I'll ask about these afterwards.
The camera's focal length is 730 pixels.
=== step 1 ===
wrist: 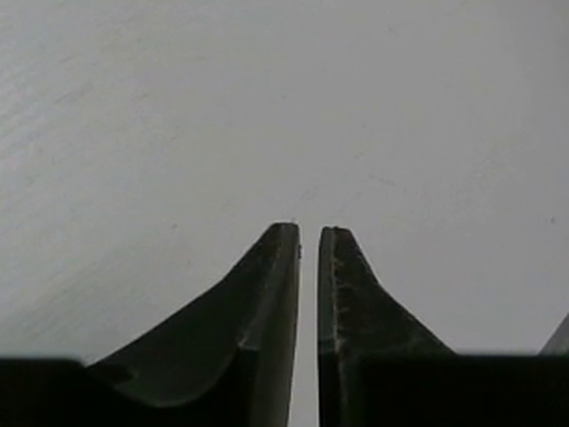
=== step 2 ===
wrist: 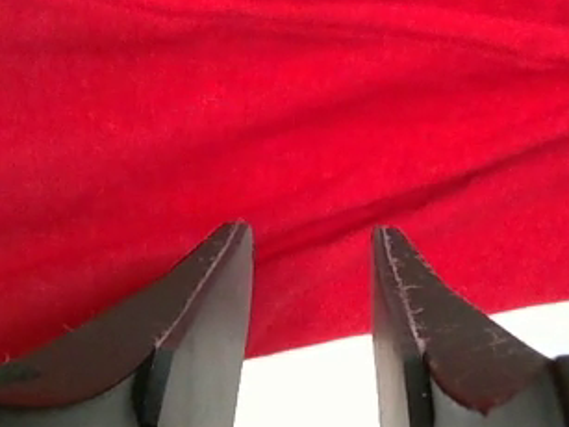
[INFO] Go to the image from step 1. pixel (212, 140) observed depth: 10.3 inches
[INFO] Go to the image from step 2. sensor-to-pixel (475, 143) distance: 9.1 inches
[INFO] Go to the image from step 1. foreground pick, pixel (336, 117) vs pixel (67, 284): pixel (67, 284)
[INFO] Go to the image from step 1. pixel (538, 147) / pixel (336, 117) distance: 4.8 inches
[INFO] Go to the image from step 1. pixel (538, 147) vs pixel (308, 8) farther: pixel (538, 147)
